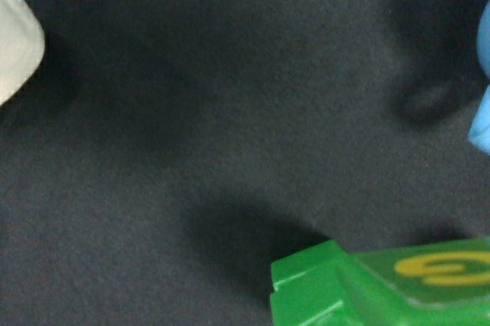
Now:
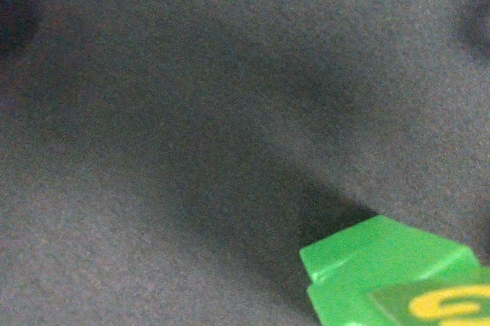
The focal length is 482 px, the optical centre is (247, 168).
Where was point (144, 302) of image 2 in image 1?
[153, 300]
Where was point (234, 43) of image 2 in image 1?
[224, 108]
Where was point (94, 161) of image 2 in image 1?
[117, 194]
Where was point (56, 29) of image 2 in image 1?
[91, 94]
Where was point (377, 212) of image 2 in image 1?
[328, 238]
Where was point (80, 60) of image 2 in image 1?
[109, 118]
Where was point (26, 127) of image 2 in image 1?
[67, 167]
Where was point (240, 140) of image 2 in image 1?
[227, 181]
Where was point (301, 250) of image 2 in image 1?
[271, 263]
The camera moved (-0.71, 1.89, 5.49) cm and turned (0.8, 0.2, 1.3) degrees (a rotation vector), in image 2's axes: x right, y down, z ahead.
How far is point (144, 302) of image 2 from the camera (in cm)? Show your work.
Same point in image 1: (153, 300)
Lens distortion: small
Without the rotation = (153, 300) rotated by (-0.8, -0.2, -1.3) degrees = (154, 309)
Parallax in x = 154 - 144 = 10 px
Pixels from centre = 154 - 247 = -93 px
Depth = (focal length * move right - pixels from centre * move ahead) / parallax = (482 * (-0.71) - (-93) * 5.49) / 10 = (-342.22 - (-510.57)) / 10 = 168.35 / 10 = 16.8 cm
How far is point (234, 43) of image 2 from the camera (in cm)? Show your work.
Same point in image 1: (224, 108)
Lens distortion: small
Without the rotation = (224, 108) rotated by (-0.8, -0.2, -1.3) degrees = (221, 115)
Parallax in y = 115 - 43 = 72 px
Pixels from centre = 115 - 168 = -53 px
Depth = (focal length * move down - pixels from centre * move ahead) / parallax = (482 * 1.89 - (-53) * 5.49) / 72 = (910.98 - (-290.97)) / 72 = 1201.95 / 72 = 16.7 cm
